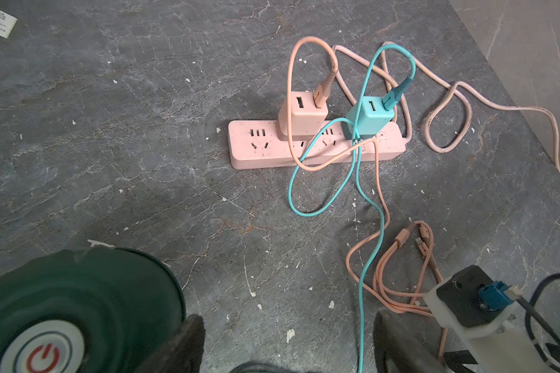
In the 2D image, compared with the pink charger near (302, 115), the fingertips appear lower.
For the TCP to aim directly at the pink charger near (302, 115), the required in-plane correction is 1.3 cm right and 5.4 cm up.
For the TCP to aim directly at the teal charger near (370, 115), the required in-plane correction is 8.7 cm right and 5.0 cm up.
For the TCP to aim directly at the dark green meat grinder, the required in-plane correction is 9.2 cm left and 0.2 cm up.
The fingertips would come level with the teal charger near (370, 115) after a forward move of 19.3 cm.
